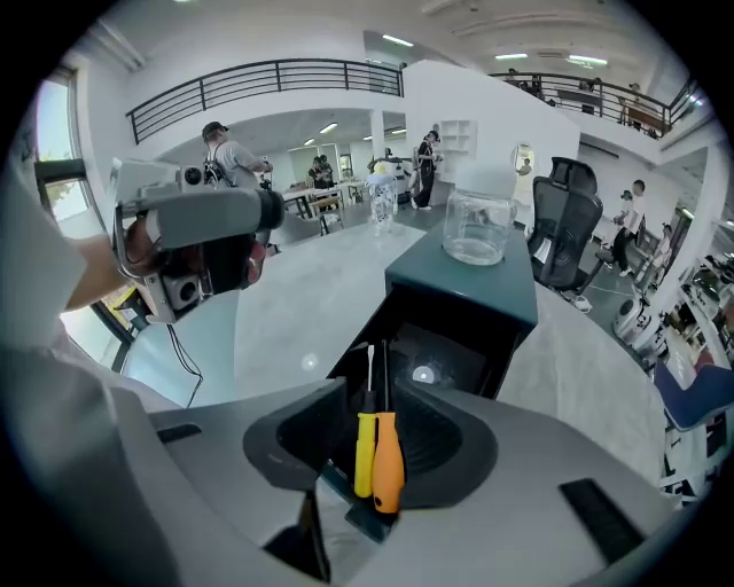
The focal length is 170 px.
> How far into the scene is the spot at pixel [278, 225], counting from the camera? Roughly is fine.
0.1m
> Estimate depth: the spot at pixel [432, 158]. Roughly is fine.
3.1m
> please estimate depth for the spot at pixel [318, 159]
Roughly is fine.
3.9m
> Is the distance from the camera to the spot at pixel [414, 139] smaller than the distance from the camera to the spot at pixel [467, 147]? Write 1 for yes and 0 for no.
0
